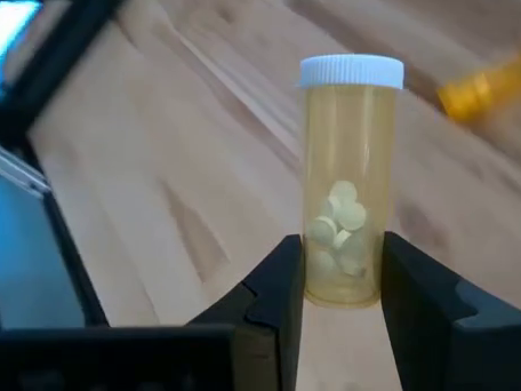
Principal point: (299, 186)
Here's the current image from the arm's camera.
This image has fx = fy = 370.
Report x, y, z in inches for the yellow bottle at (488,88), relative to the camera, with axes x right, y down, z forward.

4.3, -2.3, 8.8

